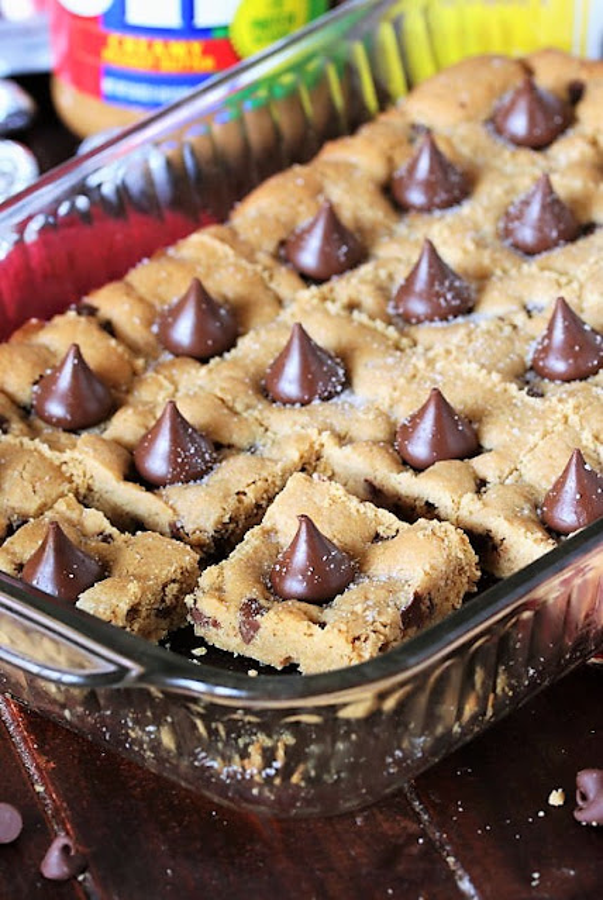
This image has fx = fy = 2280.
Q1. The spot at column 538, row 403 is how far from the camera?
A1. About 62.4 centimeters.

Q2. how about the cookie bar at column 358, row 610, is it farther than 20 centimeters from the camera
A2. Yes.

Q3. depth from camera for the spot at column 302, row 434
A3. About 62.0 centimeters.

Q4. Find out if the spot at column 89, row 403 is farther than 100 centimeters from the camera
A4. No.

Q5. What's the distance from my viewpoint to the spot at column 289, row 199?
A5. About 70.7 centimeters.

